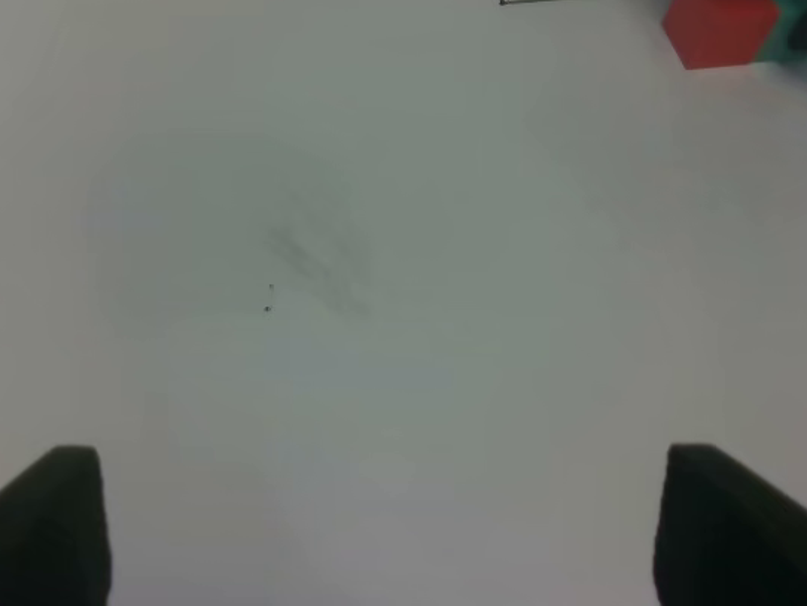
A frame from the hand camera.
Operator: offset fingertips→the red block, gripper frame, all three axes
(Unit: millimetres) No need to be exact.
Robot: 184 mm to the right, 2 mm up, 384 mm forward
